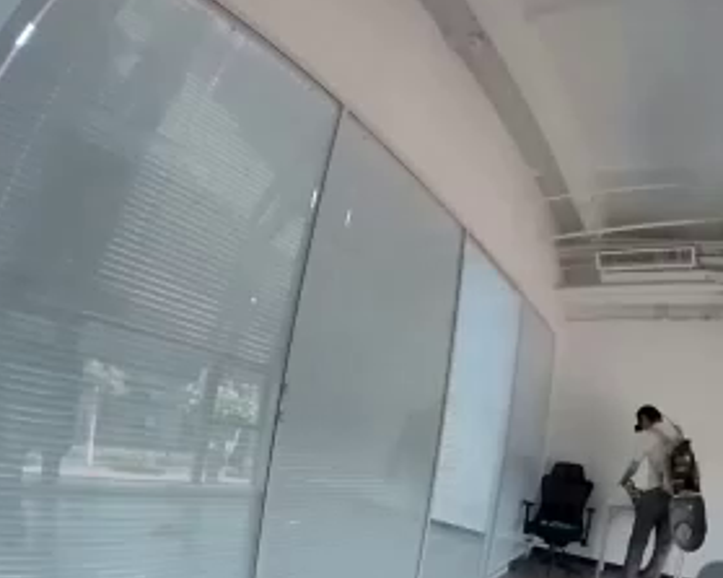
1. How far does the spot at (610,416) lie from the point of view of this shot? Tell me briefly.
Approximately 381 centimeters.
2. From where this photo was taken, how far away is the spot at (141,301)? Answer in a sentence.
The camera is 110 centimeters from the spot at (141,301).
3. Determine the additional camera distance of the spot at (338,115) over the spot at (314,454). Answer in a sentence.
The spot at (338,115) is farther by 37 centimeters.
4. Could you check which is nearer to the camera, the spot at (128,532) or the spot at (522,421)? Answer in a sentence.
The closer one is the spot at (128,532).
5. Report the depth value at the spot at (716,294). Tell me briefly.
Looks like 319 centimeters.
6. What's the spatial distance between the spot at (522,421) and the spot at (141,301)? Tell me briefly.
Approximately 335 centimeters.
